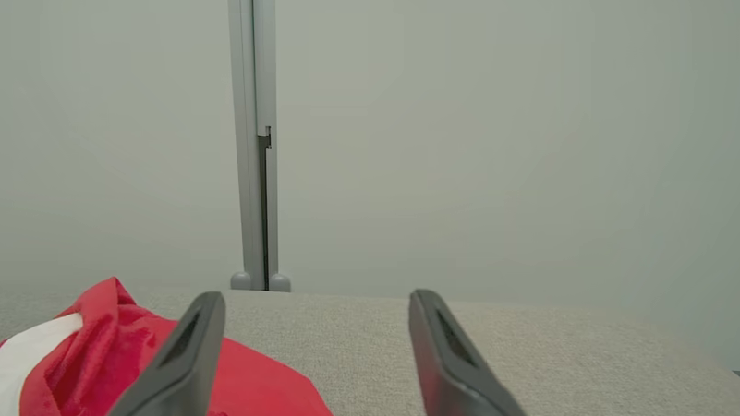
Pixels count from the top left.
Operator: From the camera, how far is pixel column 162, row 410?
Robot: ~6.9 cm
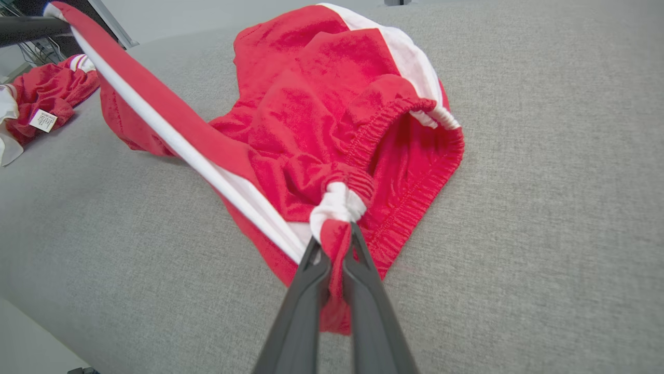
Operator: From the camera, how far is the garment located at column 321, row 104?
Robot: ~17.6 cm
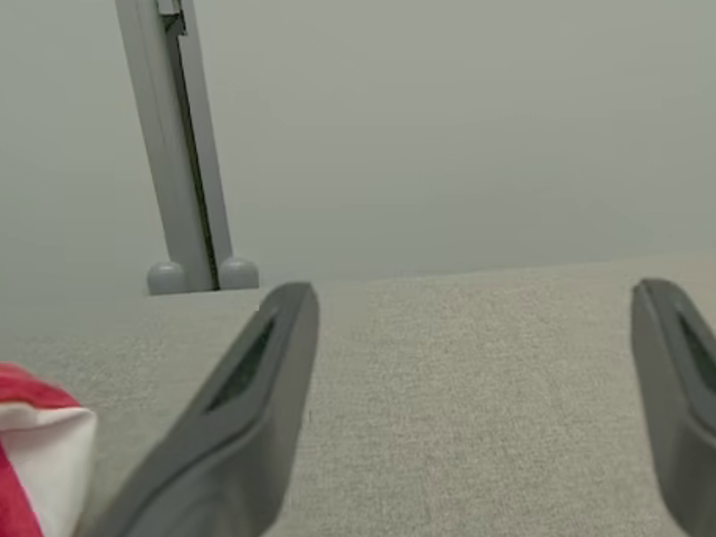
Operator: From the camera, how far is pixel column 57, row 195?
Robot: ~79.1 cm
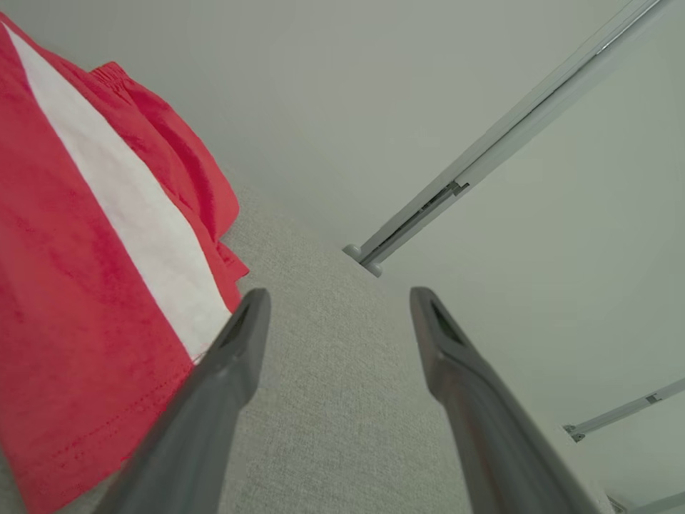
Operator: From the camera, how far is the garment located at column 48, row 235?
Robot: ~14.5 cm
